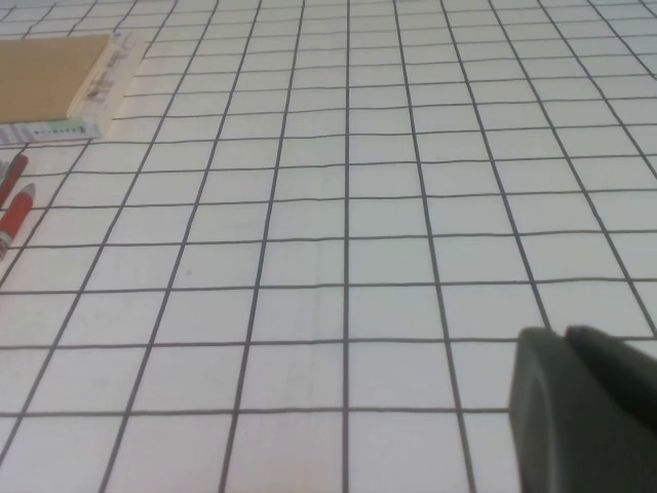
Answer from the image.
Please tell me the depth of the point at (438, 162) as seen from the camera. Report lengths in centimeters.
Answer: 41.1 centimeters
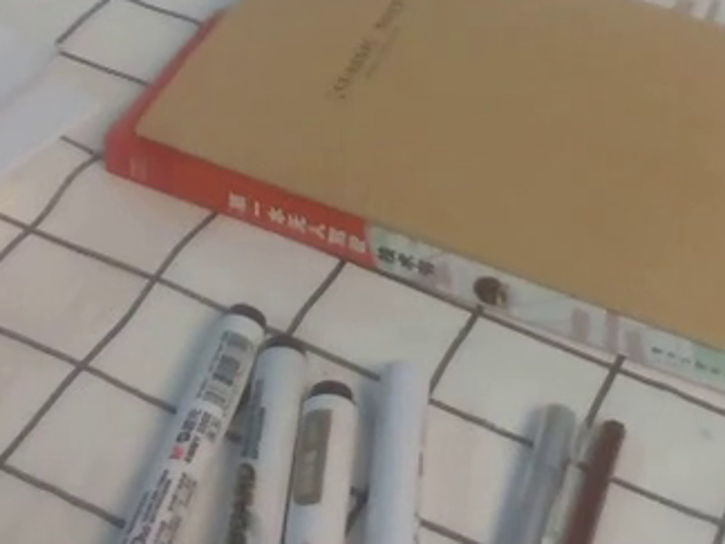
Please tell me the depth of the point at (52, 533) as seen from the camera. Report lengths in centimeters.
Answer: 37.4 centimeters
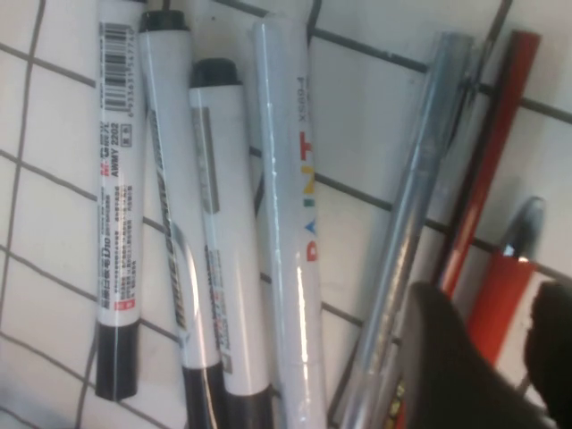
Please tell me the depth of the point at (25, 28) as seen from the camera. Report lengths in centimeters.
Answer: 19.5 centimeters
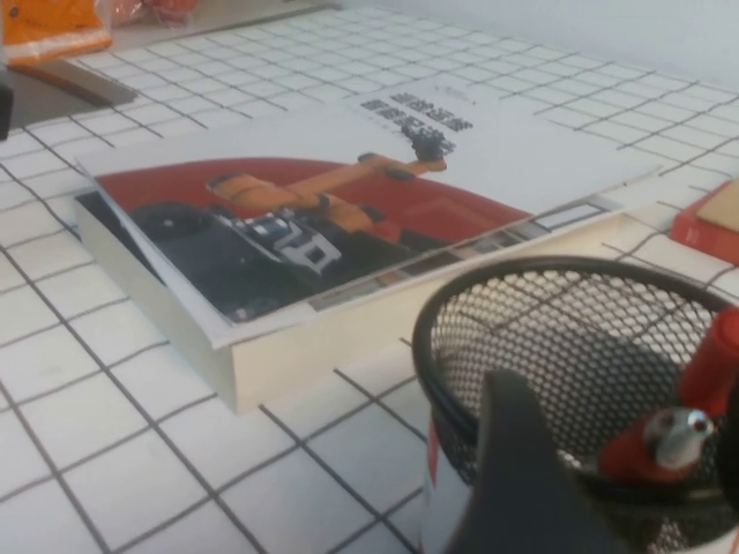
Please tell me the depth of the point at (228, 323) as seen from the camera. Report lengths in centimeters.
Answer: 28.5 centimeters
